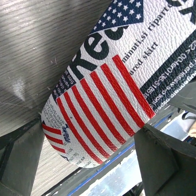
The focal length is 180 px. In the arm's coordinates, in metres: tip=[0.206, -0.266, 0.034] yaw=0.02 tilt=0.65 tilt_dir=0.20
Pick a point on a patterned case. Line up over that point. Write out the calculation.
Patterned case: at (109, 94)
Spot straight below the gripper: (72, 104)
Error right in the image ≈ -0.007 m (measured in the arm's xy plane; from this camera angle, the point appears right of the landing spot)
Error up in the image ≈ 0.056 m
Image right, in the arm's axes = (cos(yaw), sin(yaw)) = (cos(0.02), sin(0.02)) = (1.000, 0.020)
Image up, in the arm's axes = (-sin(yaw), cos(yaw)) = (-0.020, 1.000)
Move = error right · image right + error up · image up = -0.007 · (1.000, 0.020) + 0.056 · (-0.020, 1.000) = (-0.008, 0.056) m
New position = tip + move = (0.206, -0.266) + (-0.008, 0.056) = (0.198, -0.210) m
Distance to move = √((-0.008)² + 0.056²) = 0.057 m
Lined up before moving (within 0.02 m)? 0.057 ≥ 0.02, so no
